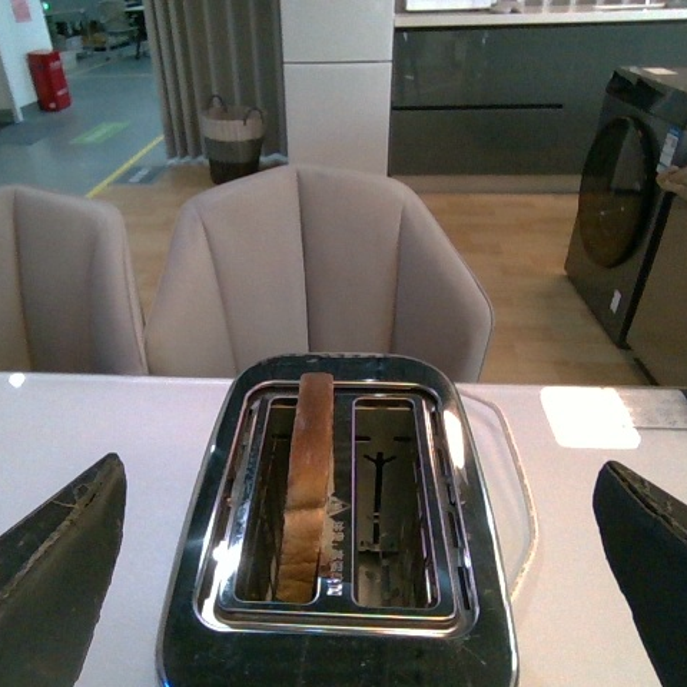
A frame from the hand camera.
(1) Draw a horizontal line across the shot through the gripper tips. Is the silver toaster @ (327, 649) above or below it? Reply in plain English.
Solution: In the shot, the silver toaster @ (327, 649) is below the gripper tips.
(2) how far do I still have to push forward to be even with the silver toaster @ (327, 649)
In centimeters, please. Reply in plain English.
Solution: Measured along the approach axis, the fingertips are short of the silver toaster @ (327, 649) by 6.0 cm.
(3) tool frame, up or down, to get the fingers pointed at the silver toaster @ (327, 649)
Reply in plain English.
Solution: To aim directly at the silver toaster @ (327, 649), the end effector must shift, in its own frame, down.
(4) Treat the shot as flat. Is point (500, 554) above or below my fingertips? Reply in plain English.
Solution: Point (500, 554) appears below the fingertips in the shot.
